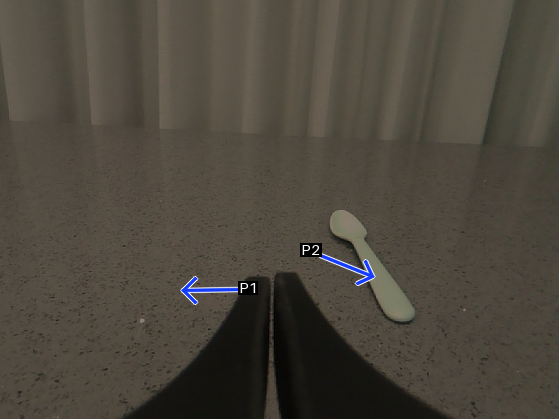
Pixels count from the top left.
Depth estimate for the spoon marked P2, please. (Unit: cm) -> 34.5
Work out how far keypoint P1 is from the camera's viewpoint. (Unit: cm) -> 32.8
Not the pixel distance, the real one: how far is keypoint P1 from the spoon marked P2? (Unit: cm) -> 14.3
